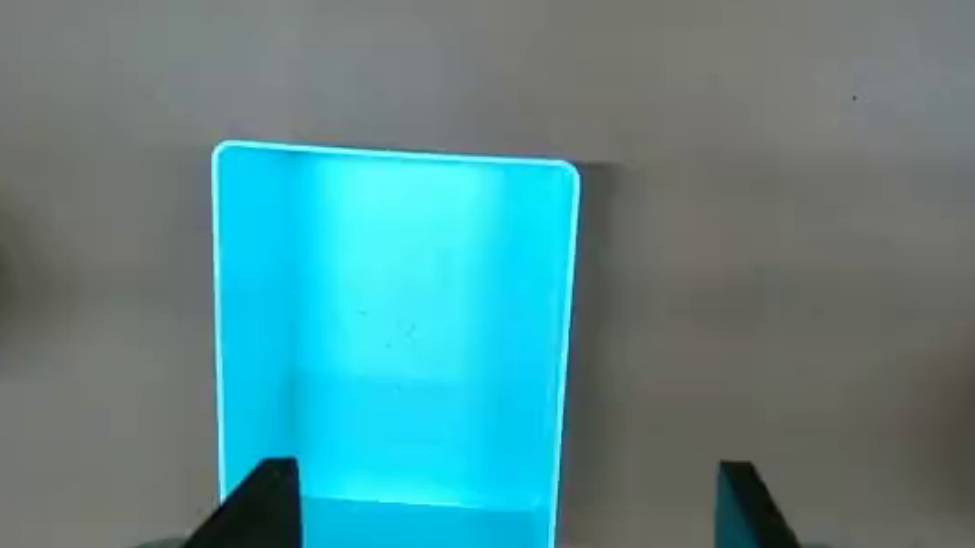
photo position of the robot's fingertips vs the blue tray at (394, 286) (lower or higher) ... lower
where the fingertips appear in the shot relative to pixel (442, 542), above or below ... above
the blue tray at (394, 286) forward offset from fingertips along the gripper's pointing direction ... 41.5 cm
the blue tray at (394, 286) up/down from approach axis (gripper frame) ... 3.8 cm down
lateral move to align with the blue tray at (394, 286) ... 12.5 cm to the left
